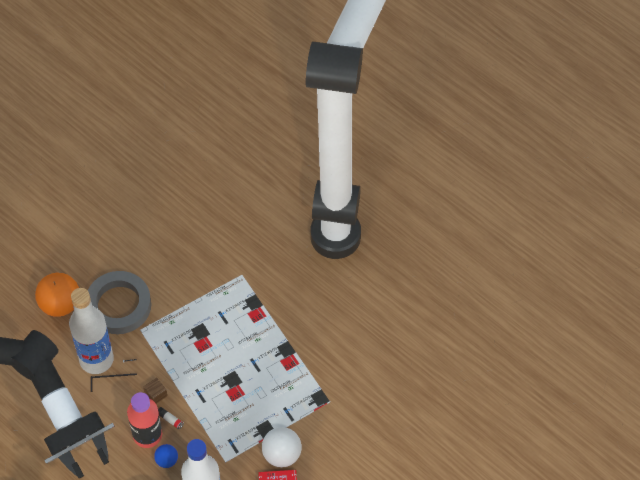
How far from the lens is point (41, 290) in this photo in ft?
9.474

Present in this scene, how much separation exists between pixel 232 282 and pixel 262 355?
157 millimetres

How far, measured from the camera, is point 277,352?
9.514ft

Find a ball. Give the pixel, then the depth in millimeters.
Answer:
(281, 447), 2740 millimeters

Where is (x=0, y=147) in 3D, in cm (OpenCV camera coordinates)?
(-60.2, -17.4, 311.7)

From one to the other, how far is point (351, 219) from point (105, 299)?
0.465 m

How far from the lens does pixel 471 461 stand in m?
2.797

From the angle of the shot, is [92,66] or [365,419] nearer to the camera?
[365,419]

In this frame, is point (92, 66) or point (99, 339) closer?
point (99, 339)

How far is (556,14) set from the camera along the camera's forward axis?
327.9 centimetres

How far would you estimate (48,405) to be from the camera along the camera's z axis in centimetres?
260.6

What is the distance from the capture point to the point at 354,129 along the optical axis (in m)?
3.139

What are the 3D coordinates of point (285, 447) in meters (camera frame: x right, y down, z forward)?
(-0.057, 0.344, 2.741)

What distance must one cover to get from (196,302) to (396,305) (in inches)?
14.05

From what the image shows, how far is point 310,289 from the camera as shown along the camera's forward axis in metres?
2.964

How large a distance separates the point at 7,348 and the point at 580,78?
125.5 centimetres

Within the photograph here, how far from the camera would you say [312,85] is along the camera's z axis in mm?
2474

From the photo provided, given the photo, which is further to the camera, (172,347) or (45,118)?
(45,118)
